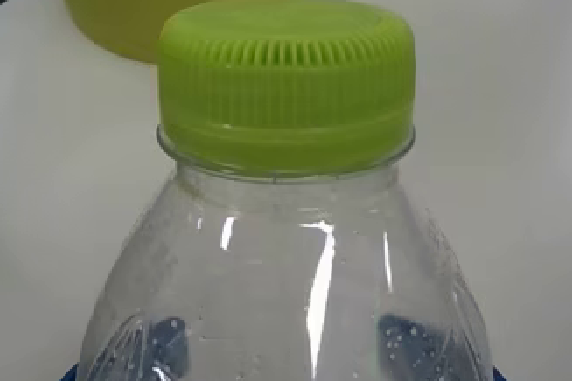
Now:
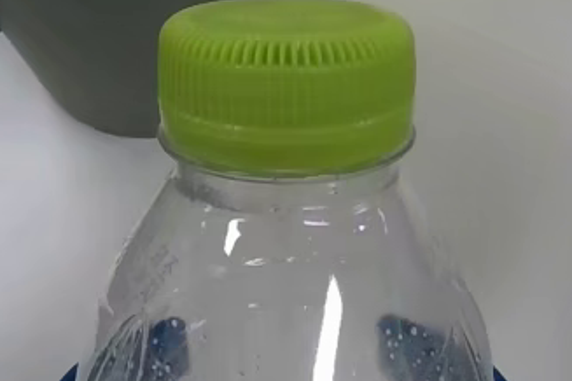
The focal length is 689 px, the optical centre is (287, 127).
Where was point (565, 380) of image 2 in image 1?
out of view
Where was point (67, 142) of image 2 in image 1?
out of view
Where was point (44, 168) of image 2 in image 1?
out of view
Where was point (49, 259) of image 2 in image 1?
out of view
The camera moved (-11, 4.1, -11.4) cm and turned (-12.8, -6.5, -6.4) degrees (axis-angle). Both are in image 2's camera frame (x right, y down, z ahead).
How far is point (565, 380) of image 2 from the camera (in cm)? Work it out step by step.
Match in image 1: out of view, so can't triangulate
Depth by eye ≈ 36.1 cm
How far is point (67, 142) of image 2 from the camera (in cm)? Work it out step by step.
Match in image 1: out of view, so can't triangulate
Depth by eye ≈ 41.8 cm
